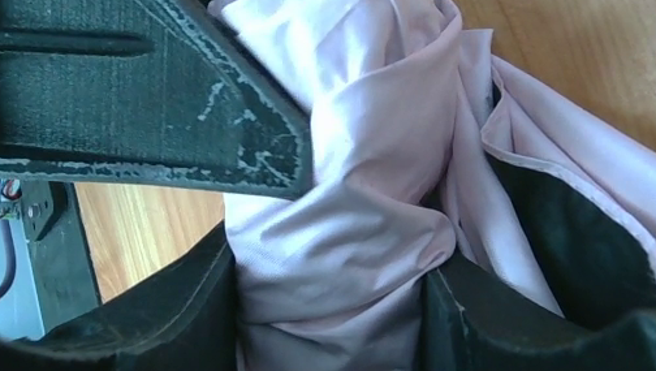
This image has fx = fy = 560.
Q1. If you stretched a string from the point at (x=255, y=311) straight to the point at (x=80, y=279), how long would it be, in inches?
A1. 11.9 in

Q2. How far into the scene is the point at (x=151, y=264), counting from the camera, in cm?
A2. 28.8 cm

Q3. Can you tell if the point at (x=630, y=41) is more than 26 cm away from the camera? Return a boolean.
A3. false

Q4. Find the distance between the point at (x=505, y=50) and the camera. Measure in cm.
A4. 12.5 cm

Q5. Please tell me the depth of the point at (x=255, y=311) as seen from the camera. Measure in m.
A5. 0.105 m

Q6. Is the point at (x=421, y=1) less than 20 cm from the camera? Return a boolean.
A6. true

